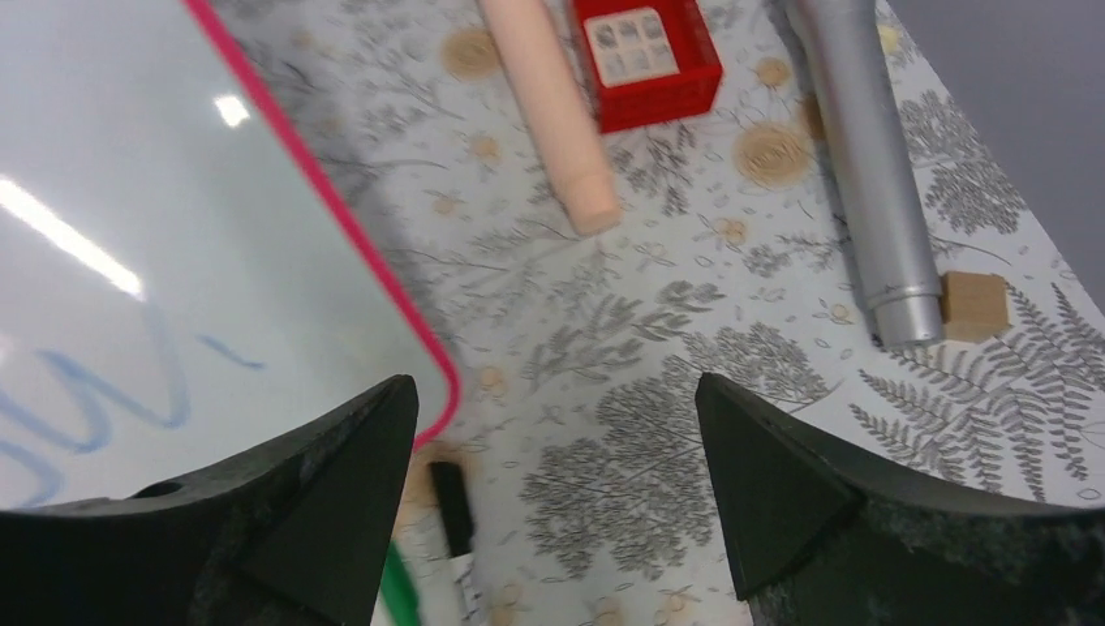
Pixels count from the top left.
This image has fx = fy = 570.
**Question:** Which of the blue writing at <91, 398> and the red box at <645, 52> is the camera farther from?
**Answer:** Looks like the red box.

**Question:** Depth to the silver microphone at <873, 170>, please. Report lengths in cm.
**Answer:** Approximately 26.9 cm.

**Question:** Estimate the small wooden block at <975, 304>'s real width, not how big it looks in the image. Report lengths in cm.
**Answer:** Around 2.9 cm, I'd say.

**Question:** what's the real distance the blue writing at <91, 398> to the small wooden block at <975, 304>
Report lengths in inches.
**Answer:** My estimate is 13.9 in.

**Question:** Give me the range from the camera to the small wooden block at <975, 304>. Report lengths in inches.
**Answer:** About 9.9 in from the camera.

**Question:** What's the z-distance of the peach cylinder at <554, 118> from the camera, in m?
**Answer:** I'd estimate 0.284 m.

